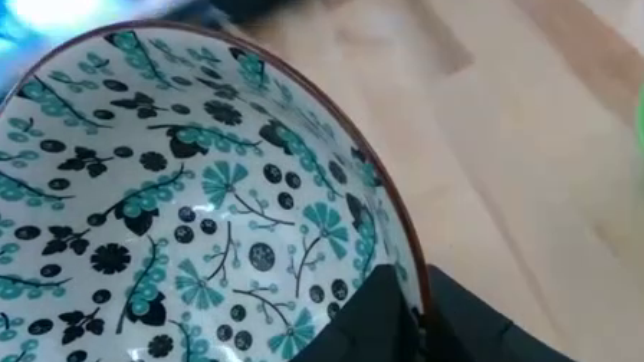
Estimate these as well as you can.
the bowl seen at <260, 257> camera range	0.156 metres.
the spot at pixel <40, 109> observed depth	0.145 metres.
3D distance between the spot at pixel <111, 250> and the spot at pixel <545, 29>	0.313 metres.
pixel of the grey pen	Grey pen not found.
